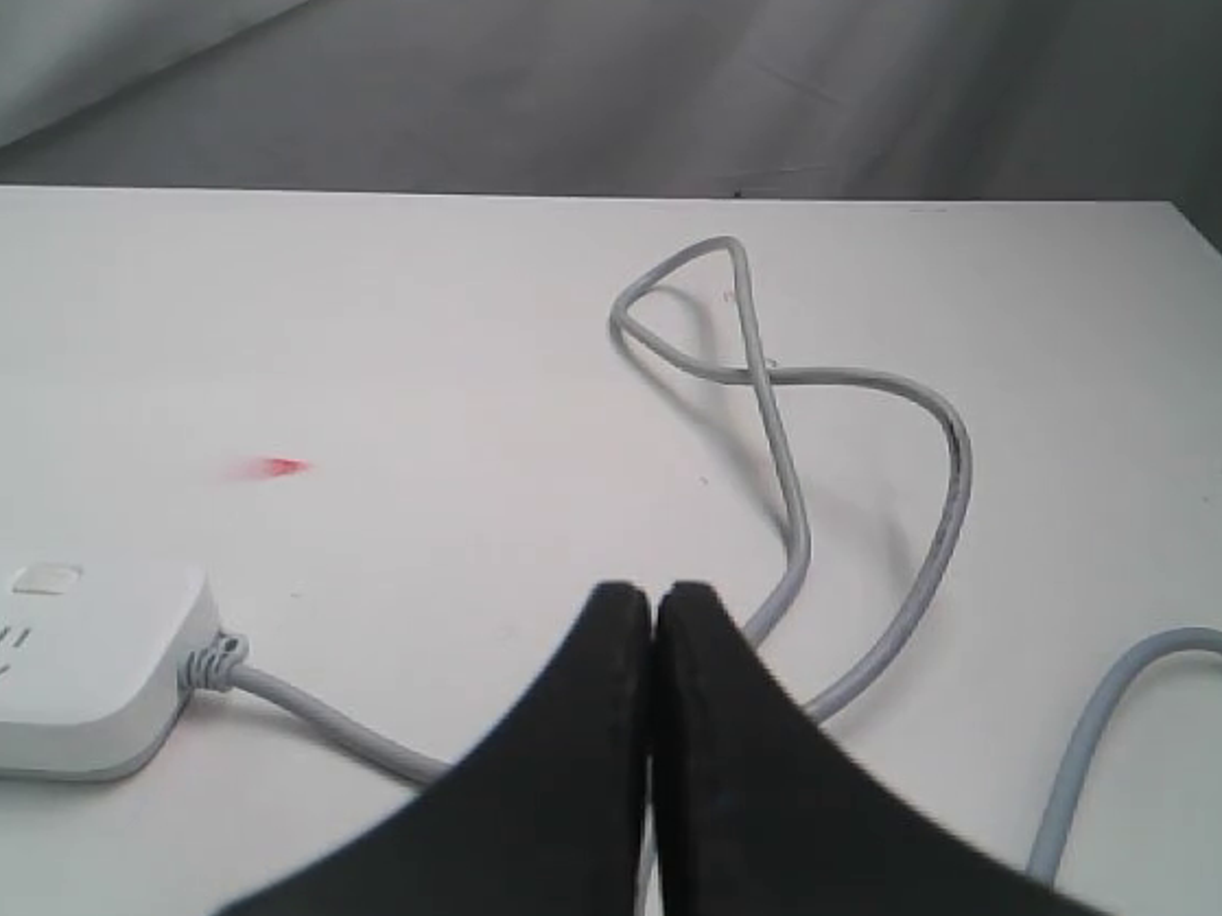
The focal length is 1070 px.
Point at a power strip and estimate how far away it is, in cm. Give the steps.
Position in the image: (64, 650)
Opposite edges: (67, 779), (81, 559)
Size in the image = sqrt((81 - 67)^2 + (779 - 559)^2) = 220 px
Actual size ≈ 7.0 cm
Distance = focal length * actual size / size in the image = 1070 * 7.0 / 220 = 34.0 cm
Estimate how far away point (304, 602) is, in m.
0.38
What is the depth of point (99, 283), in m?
0.57
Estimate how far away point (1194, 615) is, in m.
0.38
